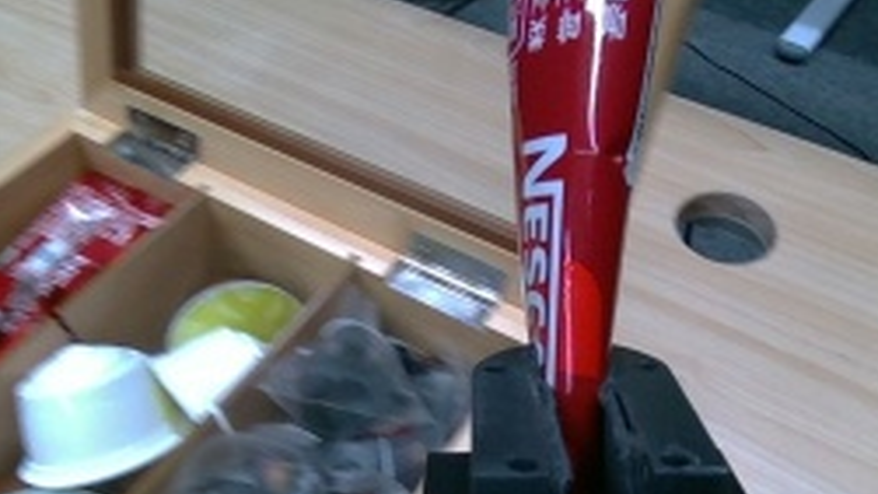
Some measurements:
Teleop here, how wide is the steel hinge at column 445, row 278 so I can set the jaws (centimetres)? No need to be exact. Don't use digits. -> Two centimetres.
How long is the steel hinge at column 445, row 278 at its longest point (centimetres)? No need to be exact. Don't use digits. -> Four centimetres.
